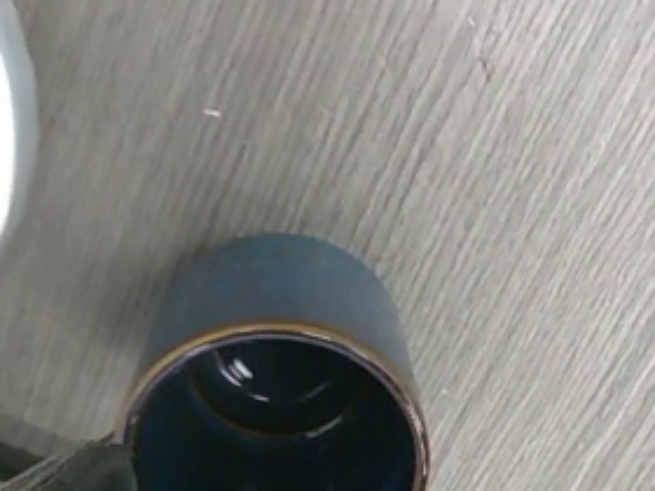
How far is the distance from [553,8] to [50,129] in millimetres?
131

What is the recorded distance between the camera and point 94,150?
0.805 ft

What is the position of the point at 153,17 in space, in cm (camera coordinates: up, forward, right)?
(5.5, 23.6, -4.2)

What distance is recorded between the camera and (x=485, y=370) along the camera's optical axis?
26.6 centimetres

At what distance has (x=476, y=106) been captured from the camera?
0.24 metres

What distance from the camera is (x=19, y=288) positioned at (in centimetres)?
25.6

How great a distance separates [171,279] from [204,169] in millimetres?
32

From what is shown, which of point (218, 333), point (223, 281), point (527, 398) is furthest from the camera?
point (527, 398)

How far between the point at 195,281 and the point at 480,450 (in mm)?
109

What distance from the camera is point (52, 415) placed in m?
0.27

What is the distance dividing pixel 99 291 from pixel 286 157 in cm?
6.3

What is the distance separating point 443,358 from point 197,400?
0.235 feet

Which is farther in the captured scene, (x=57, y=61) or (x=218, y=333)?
(x=57, y=61)

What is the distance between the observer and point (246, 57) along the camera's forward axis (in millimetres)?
239

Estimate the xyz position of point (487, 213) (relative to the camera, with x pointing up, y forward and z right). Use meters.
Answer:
(0.008, 0.252, 0.044)

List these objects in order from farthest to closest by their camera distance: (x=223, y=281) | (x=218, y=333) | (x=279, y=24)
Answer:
1. (x=279, y=24)
2. (x=223, y=281)
3. (x=218, y=333)

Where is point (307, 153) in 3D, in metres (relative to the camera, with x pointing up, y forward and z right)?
(0.024, 0.246, -0.005)

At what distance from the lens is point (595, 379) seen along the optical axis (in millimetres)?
268

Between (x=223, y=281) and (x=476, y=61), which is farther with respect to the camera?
(x=476, y=61)

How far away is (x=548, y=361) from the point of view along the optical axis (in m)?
0.27

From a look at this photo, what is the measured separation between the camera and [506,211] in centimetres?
25.2

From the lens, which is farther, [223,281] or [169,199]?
[169,199]

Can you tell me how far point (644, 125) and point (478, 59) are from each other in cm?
4.9
